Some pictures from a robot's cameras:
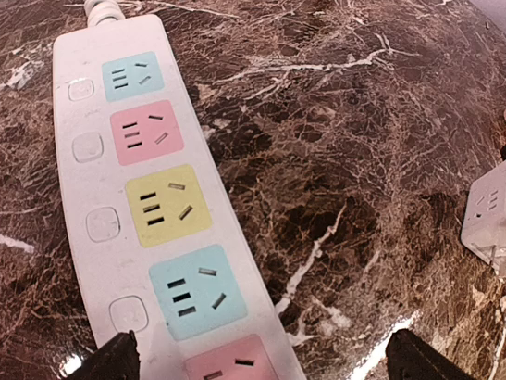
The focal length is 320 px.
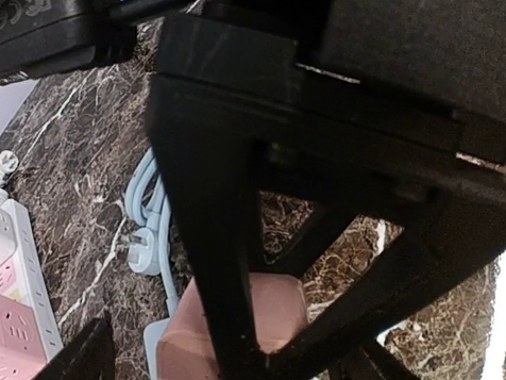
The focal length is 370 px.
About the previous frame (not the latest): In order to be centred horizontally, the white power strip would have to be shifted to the right.
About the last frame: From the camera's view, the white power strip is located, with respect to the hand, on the left.
